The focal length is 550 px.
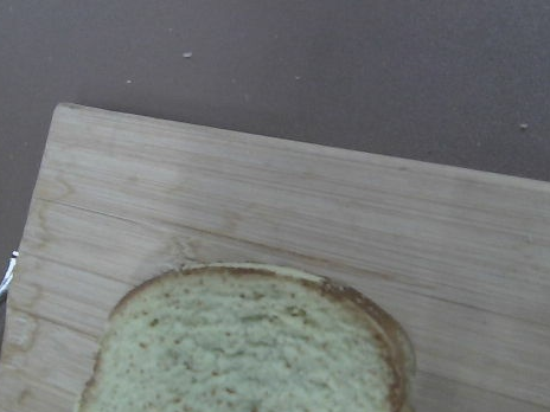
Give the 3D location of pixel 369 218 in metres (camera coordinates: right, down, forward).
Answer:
(0.031, 0.004, 0.181)

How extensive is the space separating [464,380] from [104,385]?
0.114m

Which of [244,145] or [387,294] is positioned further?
[244,145]

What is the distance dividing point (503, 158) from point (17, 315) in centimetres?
19.4

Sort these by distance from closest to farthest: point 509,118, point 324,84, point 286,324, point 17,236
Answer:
point 286,324, point 509,118, point 324,84, point 17,236

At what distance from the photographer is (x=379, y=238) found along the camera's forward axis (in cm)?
17.9

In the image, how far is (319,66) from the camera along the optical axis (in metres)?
0.213

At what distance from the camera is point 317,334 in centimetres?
16.1

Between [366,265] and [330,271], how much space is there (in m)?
0.012

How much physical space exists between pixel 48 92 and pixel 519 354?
0.723 feet

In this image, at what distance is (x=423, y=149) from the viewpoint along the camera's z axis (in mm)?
196

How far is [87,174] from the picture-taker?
0.219 m

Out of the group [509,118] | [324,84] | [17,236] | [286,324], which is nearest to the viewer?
[286,324]

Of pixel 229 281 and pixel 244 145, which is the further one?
pixel 244 145

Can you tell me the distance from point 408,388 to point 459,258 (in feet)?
0.140

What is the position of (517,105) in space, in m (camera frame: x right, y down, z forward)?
(0.083, -0.034, 0.189)

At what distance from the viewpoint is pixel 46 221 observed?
222 millimetres

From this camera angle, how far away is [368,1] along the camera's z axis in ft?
0.692

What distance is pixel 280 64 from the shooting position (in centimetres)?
21.8

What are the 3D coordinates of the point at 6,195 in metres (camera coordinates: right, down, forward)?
(-0.123, -0.005, 0.251)

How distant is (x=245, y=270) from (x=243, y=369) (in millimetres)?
30

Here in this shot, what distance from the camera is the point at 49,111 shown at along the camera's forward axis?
250mm

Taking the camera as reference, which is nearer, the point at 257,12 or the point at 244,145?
the point at 244,145
